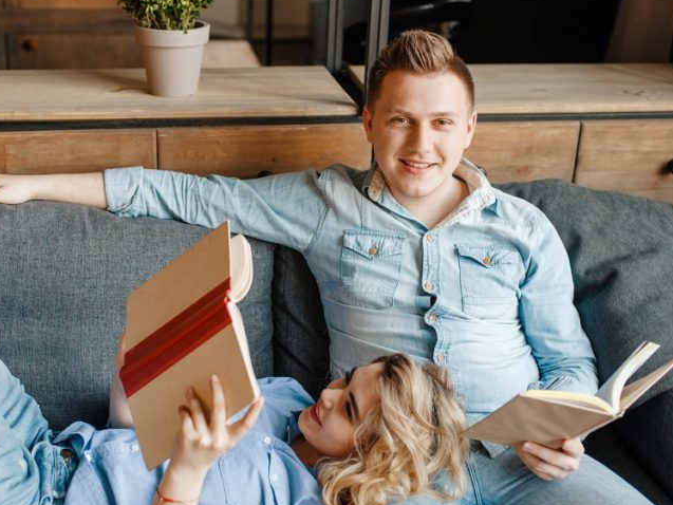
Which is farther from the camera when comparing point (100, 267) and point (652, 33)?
point (652, 33)

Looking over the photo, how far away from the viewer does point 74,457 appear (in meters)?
1.71

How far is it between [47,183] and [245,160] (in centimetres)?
45

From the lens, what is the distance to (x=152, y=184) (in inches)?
77.5

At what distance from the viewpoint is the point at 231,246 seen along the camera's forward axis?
1.50 m

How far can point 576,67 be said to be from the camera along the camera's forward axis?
2699 millimetres

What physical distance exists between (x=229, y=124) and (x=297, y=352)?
527 mm

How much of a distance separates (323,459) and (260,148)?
0.79 m

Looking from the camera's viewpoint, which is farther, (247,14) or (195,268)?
(247,14)

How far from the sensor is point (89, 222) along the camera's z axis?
193cm

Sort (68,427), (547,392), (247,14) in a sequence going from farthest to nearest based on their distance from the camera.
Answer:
(247,14)
(68,427)
(547,392)

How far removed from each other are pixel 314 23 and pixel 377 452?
15.9 ft

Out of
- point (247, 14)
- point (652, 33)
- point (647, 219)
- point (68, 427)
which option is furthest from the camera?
point (247, 14)

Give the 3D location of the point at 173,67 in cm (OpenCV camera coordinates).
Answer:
(-36, -41, 219)

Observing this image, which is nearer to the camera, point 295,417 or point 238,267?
point 238,267

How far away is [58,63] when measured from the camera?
4529 millimetres

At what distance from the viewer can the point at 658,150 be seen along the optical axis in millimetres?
2404

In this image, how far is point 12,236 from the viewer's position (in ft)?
6.17

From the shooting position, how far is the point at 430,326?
1886 millimetres

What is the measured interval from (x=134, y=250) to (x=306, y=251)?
34 centimetres

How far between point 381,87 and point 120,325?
68cm

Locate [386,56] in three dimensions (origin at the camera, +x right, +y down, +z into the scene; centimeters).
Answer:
(9, -36, 187)

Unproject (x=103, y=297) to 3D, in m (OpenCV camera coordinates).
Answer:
(-0.45, 0.09, 1.91)
